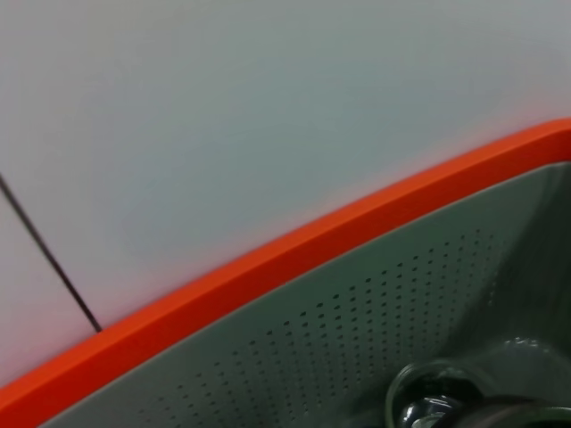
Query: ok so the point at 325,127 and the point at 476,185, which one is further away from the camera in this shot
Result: The point at 476,185
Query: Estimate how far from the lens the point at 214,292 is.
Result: 238 mm
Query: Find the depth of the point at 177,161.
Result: 208 mm
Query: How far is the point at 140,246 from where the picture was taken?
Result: 223 mm
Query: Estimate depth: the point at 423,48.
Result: 230 mm
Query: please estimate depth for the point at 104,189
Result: 201 mm
